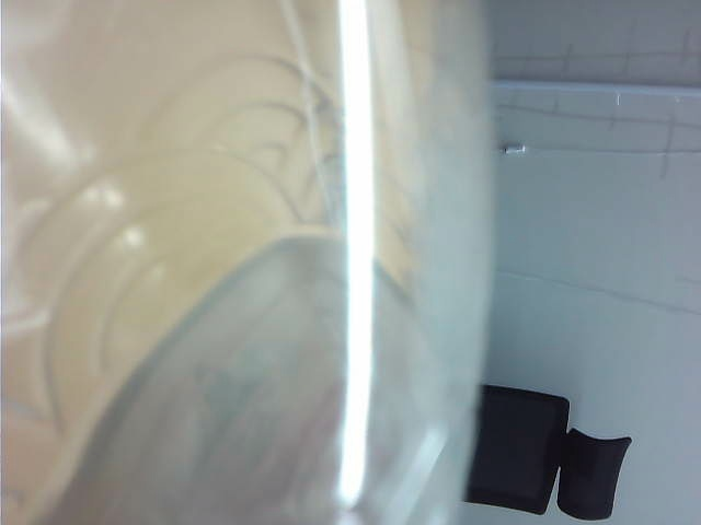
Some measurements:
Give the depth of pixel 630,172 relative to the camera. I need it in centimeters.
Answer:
151.1 centimeters
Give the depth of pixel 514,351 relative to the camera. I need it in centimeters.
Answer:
171.1 centimeters
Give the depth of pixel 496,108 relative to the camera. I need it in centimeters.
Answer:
163.0 centimeters
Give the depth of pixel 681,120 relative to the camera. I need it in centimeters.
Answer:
144.2 centimeters
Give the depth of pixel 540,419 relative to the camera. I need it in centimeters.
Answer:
141.1 centimeters
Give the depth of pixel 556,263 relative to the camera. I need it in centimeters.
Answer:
162.1 centimeters
